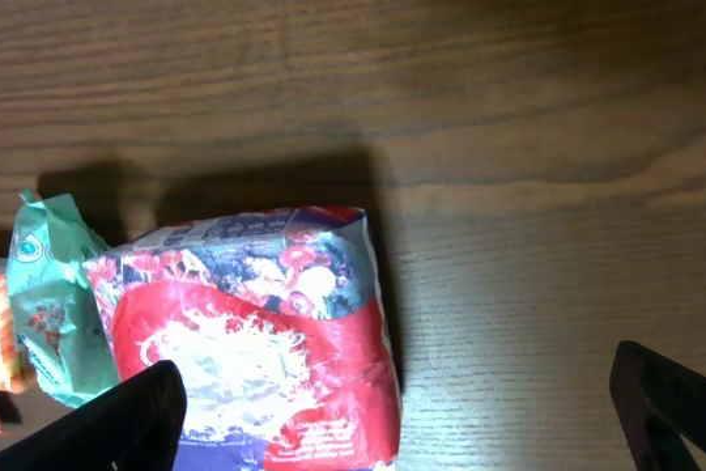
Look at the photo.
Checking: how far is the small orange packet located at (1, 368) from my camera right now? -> About 0.238 m.
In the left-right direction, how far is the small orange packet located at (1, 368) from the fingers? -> Maybe 0.218 m left.
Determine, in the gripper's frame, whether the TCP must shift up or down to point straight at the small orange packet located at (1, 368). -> You'd move down.
